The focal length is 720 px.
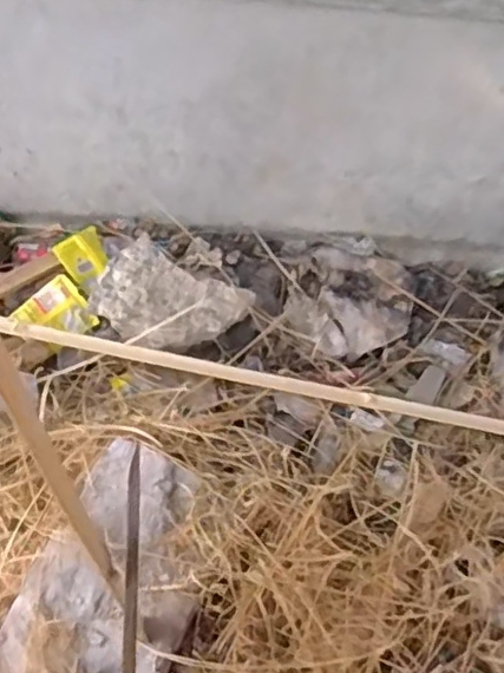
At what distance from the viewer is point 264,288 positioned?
4.068ft

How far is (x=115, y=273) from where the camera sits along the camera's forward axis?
111.5 centimetres

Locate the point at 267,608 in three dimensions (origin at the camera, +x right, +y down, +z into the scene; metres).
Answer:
(0.017, 0.311, 0.806)

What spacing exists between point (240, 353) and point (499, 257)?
0.536 meters

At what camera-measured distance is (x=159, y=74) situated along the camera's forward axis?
1.062 m

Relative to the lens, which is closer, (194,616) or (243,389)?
(194,616)

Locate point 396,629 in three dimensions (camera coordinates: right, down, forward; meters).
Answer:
(0.161, 0.332, 0.813)

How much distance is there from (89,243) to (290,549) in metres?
0.622

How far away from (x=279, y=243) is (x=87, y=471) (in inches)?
22.83

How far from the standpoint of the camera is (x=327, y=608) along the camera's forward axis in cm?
81.4

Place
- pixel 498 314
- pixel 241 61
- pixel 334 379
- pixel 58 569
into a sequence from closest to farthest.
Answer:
pixel 58 569 < pixel 241 61 < pixel 334 379 < pixel 498 314

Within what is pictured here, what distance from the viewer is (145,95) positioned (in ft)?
3.555

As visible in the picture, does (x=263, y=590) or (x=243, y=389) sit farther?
(x=243, y=389)

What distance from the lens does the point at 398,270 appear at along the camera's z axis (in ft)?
4.409

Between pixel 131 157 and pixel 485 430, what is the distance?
27.29 inches

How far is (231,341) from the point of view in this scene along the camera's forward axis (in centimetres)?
116.0

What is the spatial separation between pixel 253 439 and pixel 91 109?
21.49 inches

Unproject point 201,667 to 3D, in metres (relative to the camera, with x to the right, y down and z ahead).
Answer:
(-0.055, 0.367, 0.766)

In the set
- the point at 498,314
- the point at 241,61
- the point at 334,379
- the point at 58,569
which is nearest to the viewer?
the point at 58,569

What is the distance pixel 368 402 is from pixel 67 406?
461mm

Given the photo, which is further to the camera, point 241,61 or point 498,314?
point 498,314

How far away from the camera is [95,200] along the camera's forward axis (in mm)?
1214

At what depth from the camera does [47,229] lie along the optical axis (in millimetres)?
1239
